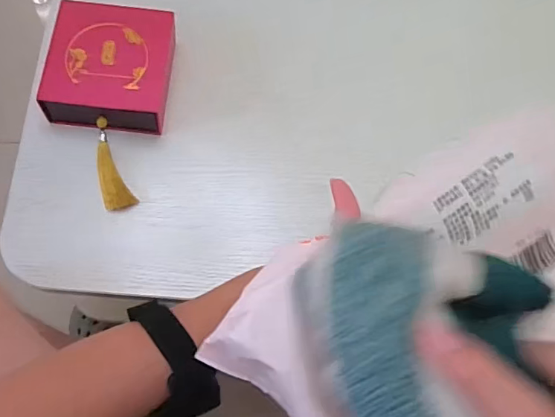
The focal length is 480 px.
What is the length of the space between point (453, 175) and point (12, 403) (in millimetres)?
277

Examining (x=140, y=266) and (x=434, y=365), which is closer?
(x=434, y=365)

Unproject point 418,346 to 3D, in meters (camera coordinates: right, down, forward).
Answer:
(0.052, 0.052, 0.190)

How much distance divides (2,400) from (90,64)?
306 mm

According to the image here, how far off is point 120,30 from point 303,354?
1.190ft

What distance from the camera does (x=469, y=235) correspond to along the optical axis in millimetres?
277

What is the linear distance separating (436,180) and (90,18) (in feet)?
1.172

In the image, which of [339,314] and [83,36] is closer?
[339,314]

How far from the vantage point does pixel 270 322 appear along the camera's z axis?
0.235 meters

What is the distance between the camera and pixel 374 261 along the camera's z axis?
0.208 meters

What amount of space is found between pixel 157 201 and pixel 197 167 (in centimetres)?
5.1

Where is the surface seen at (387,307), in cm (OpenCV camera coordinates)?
(4.2, 3.9, 19.8)

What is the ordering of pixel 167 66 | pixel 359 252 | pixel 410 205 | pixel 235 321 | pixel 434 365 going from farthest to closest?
pixel 167 66, pixel 410 205, pixel 235 321, pixel 359 252, pixel 434 365

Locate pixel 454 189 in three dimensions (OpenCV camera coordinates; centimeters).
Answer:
(9.3, -1.0, 27.3)

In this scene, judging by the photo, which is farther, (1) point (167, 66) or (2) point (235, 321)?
(1) point (167, 66)

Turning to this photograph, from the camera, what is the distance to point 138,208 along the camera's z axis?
1.465ft

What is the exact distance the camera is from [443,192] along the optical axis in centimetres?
27.2

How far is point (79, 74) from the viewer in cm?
43.0

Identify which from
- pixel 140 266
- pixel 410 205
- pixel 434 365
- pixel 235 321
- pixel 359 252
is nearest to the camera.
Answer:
pixel 434 365

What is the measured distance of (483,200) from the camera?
0.277 metres

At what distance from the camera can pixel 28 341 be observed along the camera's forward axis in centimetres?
33.2

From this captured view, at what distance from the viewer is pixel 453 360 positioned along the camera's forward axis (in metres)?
0.185

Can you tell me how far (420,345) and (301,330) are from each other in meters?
0.062
